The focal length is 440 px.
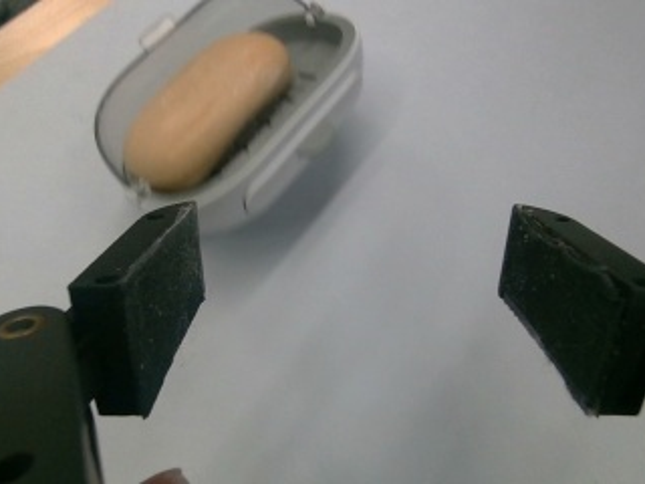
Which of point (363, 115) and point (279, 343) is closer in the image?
point (279, 343)

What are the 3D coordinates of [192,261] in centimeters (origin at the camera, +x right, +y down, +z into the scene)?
(-3.0, 0.4, 10.3)

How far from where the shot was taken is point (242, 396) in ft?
0.666

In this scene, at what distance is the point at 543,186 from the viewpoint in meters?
0.237

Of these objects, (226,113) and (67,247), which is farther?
(67,247)

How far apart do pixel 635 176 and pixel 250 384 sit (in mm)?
234

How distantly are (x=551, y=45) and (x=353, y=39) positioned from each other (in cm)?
15.0

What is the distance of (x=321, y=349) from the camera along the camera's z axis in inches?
8.27

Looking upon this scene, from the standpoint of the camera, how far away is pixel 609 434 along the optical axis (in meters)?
0.197

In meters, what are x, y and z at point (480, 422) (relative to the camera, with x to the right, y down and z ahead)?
(0.073, 0.083, 0.199)

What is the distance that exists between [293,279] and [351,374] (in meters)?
0.054

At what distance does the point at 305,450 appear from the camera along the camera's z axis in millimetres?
196

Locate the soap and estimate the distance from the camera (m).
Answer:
(206, 109), 0.181 m

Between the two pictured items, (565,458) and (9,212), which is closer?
(565,458)

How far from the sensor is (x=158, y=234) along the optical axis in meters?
0.088

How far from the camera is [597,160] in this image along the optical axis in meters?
0.242

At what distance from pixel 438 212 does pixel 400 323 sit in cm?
6.3

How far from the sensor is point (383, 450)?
0.641ft
